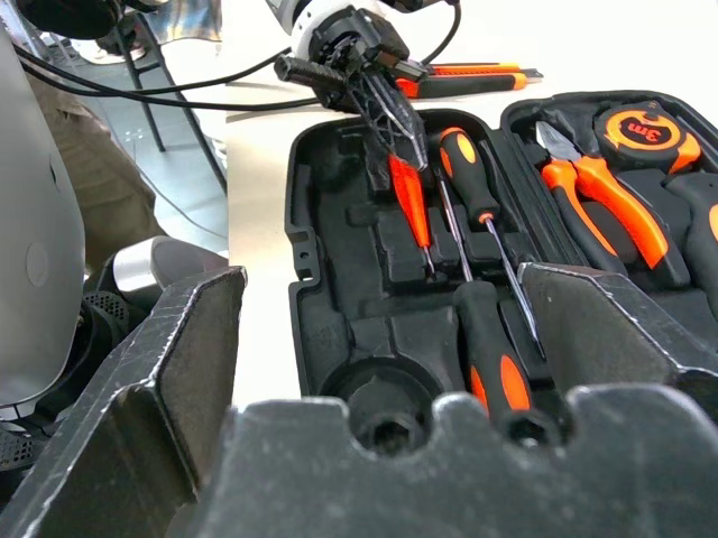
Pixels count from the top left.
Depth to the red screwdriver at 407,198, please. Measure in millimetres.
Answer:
267
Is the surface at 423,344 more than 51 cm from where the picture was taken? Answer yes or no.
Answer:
No.
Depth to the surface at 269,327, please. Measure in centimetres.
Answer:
23.7
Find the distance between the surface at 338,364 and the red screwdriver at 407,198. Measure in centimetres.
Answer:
11.3
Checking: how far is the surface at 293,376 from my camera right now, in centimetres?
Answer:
21.9
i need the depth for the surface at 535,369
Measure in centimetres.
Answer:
20.4
